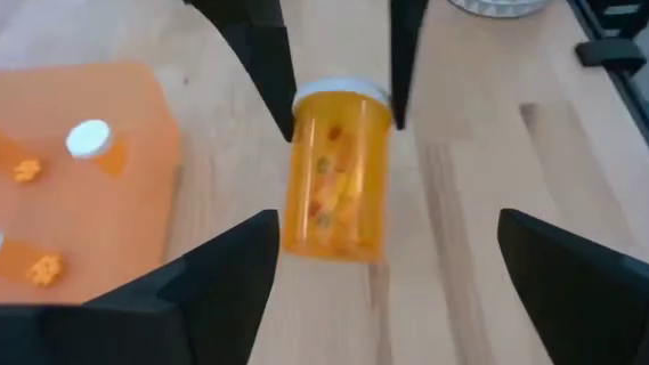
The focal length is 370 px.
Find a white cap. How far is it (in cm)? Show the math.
Location: (89, 137)
Edge pixels: (66, 139), (112, 139)
Size in pixels = 112 − 66 = 46 px
True size ≈ 2.8 cm
Distance from the camera = focal length × true size / size in pixels = 370 × 2.8 / 46 = 22.5 cm
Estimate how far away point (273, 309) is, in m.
0.236
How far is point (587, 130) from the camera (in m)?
0.298
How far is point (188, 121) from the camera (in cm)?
31.5
